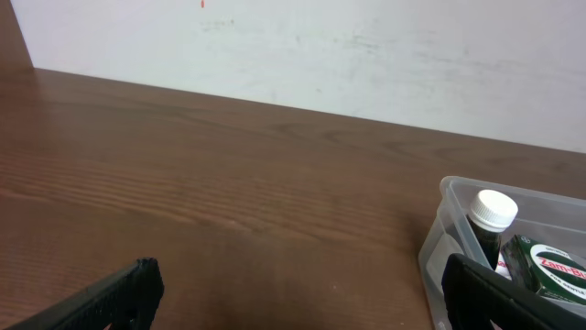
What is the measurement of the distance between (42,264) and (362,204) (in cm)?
34.0

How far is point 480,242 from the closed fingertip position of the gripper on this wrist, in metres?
0.21

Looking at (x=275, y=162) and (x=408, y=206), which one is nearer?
(x=408, y=206)

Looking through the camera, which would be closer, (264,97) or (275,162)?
(275,162)

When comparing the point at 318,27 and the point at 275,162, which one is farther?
the point at 318,27

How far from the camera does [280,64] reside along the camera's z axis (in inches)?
22.46

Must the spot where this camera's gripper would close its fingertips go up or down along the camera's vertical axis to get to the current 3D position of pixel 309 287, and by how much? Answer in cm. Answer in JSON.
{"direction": "down", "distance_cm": 8.1}

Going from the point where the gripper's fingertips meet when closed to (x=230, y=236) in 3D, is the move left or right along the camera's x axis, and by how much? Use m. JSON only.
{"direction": "left", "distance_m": 0.069}

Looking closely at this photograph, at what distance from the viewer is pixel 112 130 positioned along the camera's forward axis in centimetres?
45.5

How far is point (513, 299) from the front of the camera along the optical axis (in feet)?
0.22

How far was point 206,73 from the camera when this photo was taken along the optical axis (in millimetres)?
592

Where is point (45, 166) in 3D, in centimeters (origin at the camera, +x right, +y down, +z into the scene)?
(-31.3, 0.1, 36.8)

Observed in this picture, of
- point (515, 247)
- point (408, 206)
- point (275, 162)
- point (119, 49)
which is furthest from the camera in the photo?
point (119, 49)

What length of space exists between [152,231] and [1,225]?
5.55 inches

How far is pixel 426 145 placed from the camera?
22.18 inches

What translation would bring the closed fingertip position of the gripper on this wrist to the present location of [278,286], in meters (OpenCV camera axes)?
(-0.015, 0.078, 0.181)

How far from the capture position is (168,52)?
1.880 ft

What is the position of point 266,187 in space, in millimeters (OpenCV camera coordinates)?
(-38, 28, 393)

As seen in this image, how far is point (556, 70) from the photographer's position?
0.54 m

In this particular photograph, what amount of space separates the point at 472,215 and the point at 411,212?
0.15 m

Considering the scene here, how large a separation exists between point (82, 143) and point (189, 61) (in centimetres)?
25.4

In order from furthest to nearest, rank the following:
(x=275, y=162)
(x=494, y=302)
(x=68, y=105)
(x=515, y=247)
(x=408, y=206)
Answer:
(x=68, y=105) → (x=275, y=162) → (x=408, y=206) → (x=515, y=247) → (x=494, y=302)

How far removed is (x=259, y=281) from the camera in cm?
27.7

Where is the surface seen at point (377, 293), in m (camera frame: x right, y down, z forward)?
(0.078, 0.123, 0.284)

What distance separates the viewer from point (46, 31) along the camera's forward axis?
56.8 cm

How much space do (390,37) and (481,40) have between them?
159 mm

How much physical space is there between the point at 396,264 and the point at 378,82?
37.6cm
